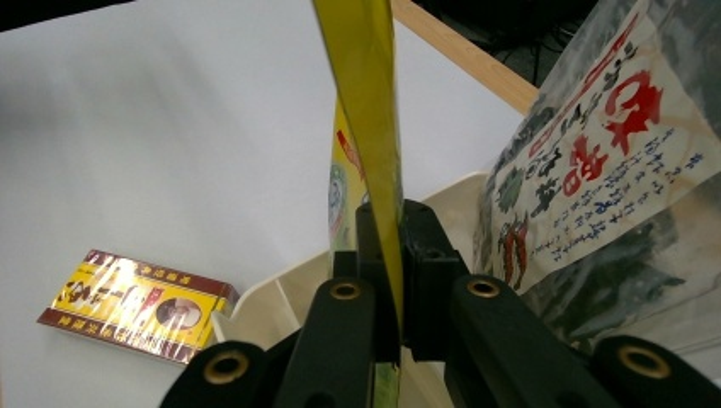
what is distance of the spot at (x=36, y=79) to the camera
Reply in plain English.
From the lens, the spot at (x=36, y=79) is about 43.7 cm away.
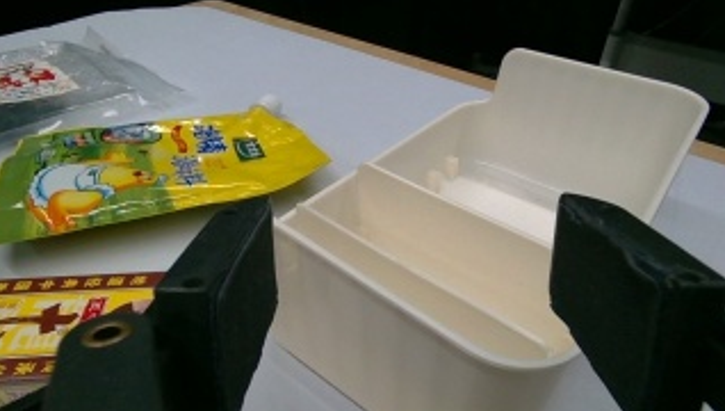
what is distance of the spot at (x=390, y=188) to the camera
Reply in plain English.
From the lens, the spot at (x=390, y=188) is about 25.8 cm away.
